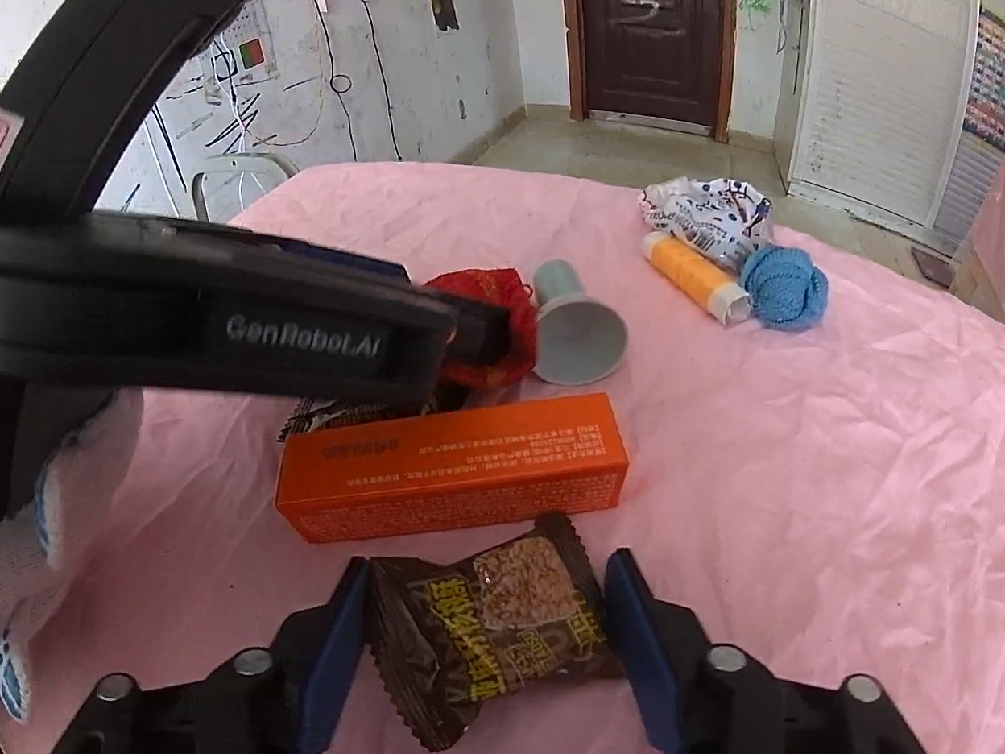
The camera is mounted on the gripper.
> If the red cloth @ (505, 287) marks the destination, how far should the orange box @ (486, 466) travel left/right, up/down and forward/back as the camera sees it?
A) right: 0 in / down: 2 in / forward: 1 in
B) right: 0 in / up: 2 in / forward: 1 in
B
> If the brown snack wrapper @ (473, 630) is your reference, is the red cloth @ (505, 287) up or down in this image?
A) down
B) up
B
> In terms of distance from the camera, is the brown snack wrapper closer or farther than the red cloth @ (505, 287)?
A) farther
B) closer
B
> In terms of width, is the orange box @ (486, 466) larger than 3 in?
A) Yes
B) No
B
